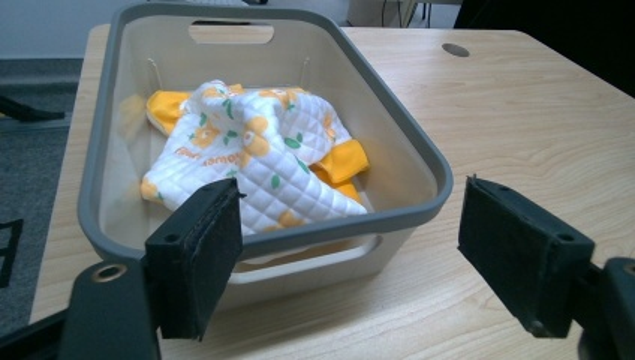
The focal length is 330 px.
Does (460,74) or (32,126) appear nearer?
(460,74)

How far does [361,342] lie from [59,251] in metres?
0.209

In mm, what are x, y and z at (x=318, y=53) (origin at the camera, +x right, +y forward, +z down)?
(0, 349, -136)

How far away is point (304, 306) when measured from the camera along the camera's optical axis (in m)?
0.217

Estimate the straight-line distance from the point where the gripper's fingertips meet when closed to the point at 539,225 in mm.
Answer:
58

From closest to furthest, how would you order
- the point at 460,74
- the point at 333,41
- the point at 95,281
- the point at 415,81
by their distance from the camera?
the point at 95,281 → the point at 333,41 → the point at 415,81 → the point at 460,74

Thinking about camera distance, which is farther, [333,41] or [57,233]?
[333,41]

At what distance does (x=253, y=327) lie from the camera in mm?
203

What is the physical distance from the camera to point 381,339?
8.27 inches

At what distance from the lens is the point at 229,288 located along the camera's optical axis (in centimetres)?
17.1

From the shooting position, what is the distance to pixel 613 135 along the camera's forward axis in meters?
0.443

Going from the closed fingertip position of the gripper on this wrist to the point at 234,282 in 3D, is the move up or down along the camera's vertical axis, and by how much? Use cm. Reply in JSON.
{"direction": "down", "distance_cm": 4.5}

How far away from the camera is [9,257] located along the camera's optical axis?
0.788 meters

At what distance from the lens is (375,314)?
22.1 centimetres

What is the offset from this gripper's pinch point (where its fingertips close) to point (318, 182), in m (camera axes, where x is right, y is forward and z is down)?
(-0.009, 0.082, -0.006)

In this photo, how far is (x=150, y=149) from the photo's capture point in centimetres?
27.9

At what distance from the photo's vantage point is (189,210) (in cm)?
8.0

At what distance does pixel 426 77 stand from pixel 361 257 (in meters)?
0.365

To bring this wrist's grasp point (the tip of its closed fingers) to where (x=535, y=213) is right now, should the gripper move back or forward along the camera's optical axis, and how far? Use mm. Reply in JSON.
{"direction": "back", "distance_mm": 37}

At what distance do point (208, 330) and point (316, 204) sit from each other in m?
0.102

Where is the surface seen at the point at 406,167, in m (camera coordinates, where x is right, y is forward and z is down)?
(0.063, 0.230, -0.009)

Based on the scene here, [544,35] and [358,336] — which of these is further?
[544,35]

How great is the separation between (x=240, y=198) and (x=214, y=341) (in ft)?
0.294

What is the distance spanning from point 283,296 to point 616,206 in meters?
0.363

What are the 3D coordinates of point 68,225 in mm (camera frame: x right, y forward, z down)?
(-177, 228, 32)

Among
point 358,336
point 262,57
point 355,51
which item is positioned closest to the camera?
point 358,336

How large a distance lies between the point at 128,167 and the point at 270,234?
12.4 cm
